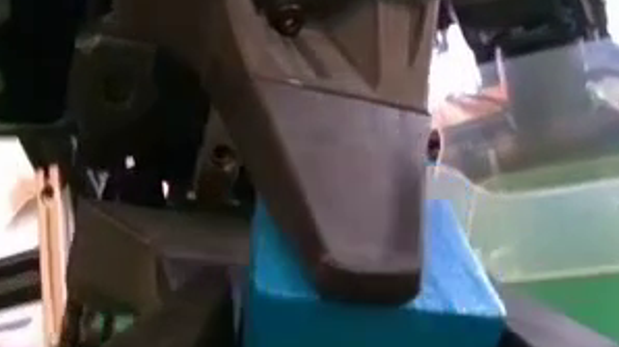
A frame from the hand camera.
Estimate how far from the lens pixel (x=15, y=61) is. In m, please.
0.149 m
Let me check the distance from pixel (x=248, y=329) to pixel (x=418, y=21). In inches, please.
2.4 in
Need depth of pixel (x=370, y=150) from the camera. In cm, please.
9.1 cm
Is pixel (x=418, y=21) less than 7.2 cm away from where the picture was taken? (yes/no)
no
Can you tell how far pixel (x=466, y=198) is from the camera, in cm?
36.2 cm
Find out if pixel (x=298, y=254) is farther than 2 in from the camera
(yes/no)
yes
